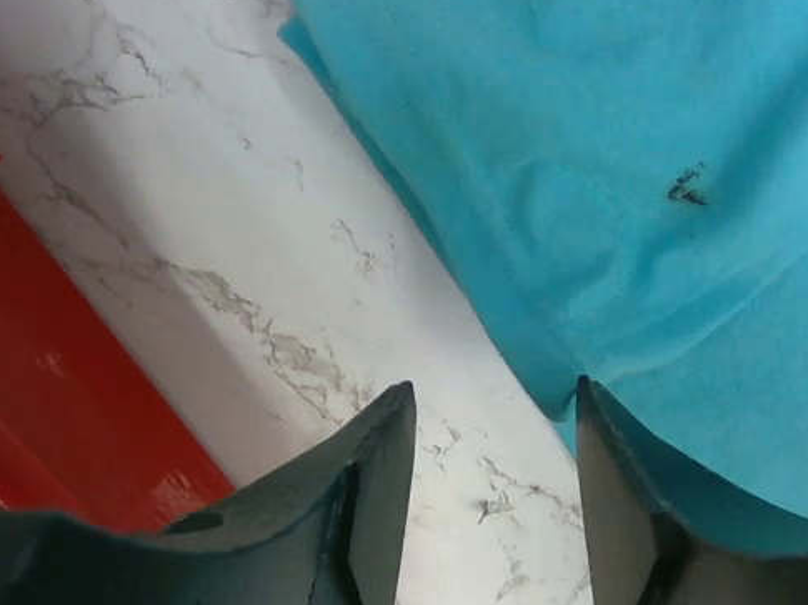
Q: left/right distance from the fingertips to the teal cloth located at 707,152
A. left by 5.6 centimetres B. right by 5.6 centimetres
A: B
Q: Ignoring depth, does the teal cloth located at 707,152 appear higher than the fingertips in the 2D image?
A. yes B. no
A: A
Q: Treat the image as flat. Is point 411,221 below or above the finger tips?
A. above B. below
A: A
